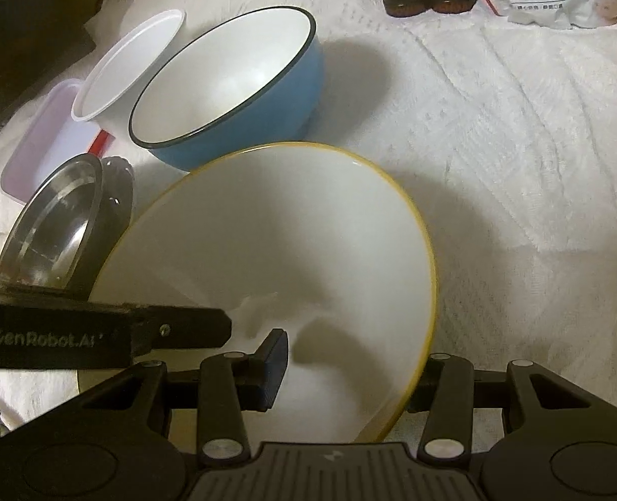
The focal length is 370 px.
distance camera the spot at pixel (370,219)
5.2 inches
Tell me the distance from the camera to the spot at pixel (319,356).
6.0 inches
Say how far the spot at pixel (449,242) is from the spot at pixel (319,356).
3.4 inches
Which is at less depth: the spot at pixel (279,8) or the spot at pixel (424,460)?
the spot at pixel (424,460)
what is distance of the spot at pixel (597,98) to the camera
6.9 inches
